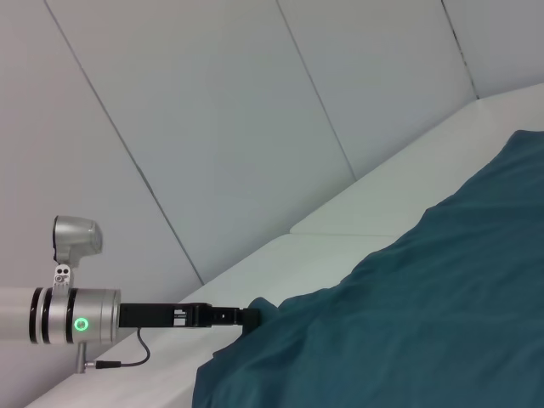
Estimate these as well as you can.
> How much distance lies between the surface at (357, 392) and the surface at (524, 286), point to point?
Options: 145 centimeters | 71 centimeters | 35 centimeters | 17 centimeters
17 centimeters
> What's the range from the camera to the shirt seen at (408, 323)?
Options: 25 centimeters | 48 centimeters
48 centimeters
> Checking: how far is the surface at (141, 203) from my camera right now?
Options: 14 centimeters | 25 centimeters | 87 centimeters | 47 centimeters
87 centimeters
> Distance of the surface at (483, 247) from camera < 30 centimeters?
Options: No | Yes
No
